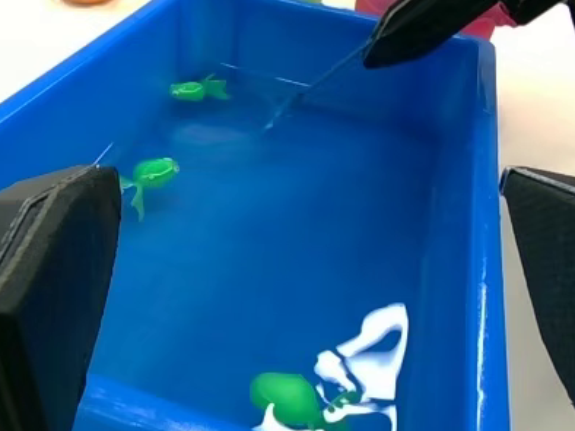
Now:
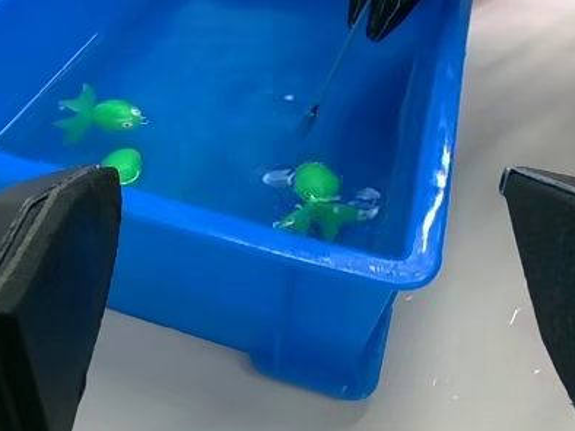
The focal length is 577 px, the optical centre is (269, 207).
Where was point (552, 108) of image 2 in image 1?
hidden
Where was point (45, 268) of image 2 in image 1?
on the gripper
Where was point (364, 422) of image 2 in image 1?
out of view
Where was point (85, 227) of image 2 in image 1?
on the gripper
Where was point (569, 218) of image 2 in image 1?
on the gripper
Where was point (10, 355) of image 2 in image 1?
on the gripper
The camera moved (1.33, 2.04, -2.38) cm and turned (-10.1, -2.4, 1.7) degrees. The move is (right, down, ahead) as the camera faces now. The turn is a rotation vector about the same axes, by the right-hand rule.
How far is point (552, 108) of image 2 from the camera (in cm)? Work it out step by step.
In image 1: hidden, so can't triangulate
Estimated depth ≈ 33.0 cm
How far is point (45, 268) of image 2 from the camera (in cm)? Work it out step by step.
In image 1: it moves with the camera, so can't triangulate
Estimated depth ≈ 6.5 cm
